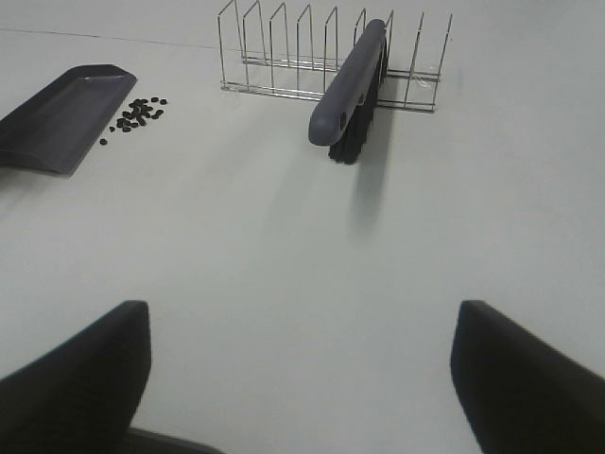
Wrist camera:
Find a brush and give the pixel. column 351, row 89
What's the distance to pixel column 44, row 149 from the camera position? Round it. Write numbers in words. Twenty-three inches
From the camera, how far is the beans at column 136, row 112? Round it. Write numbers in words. Twenty-five inches
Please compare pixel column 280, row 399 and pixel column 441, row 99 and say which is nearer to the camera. Pixel column 280, row 399
